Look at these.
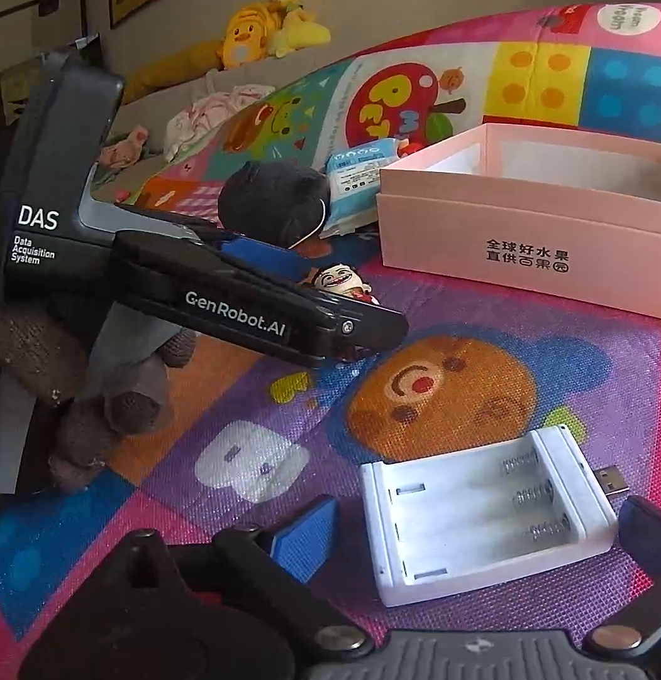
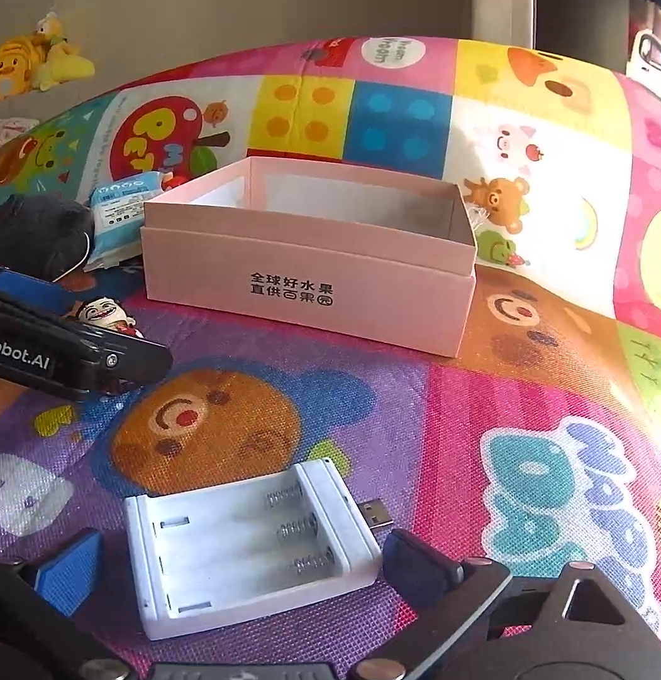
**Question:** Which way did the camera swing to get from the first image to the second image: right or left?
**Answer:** Right.

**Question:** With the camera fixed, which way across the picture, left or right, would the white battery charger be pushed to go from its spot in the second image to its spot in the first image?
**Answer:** Right.

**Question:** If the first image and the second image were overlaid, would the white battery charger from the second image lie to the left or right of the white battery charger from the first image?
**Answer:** Left.

